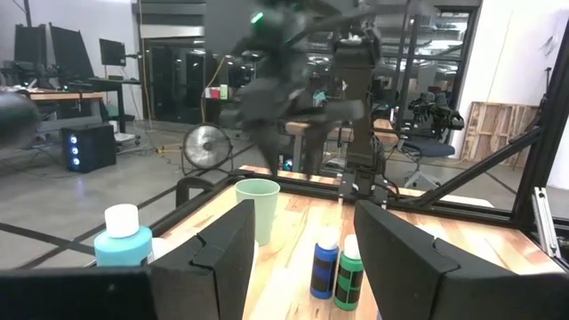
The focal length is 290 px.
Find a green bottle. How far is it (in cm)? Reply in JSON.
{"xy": [350, 269], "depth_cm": 37.1}
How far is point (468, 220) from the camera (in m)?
0.678
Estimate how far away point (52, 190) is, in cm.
270.1
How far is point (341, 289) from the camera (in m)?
0.384
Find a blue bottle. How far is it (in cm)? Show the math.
Pixel: (123, 244)
Opposite edges: (99, 235), (151, 235)
Apparent size = 151 - 99 = 52 px
Physical size: about 4.7 cm
Distance from the camera = focal length * physical size / apparent size = 290 * 4.7 / 52 = 26.2 cm
